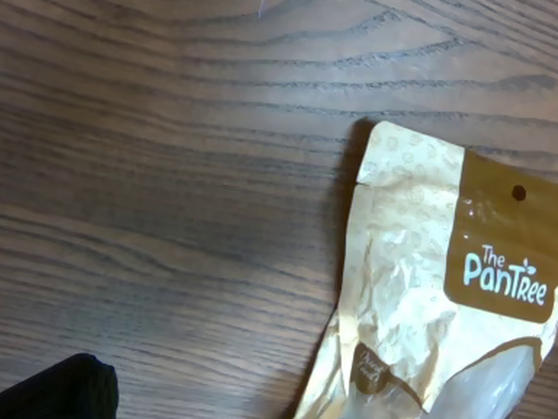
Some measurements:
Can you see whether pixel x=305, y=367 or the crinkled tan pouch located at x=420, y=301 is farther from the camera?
pixel x=305, y=367

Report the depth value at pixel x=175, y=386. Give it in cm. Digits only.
23.4

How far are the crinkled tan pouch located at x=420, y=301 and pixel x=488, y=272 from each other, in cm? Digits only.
3.4

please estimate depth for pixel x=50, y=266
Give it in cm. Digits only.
21.5

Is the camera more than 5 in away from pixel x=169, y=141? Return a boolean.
true

